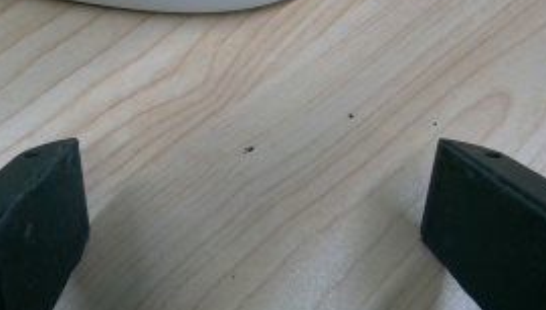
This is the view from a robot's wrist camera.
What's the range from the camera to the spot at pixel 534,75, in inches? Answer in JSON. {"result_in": 5.2}
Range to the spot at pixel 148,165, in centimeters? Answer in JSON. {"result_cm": 10.8}
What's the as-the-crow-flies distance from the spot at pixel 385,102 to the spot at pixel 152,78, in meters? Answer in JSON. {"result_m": 0.064}
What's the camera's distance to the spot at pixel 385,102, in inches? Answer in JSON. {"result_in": 4.9}
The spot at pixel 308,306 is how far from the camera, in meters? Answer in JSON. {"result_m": 0.096}
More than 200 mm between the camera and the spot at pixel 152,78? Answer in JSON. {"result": false}
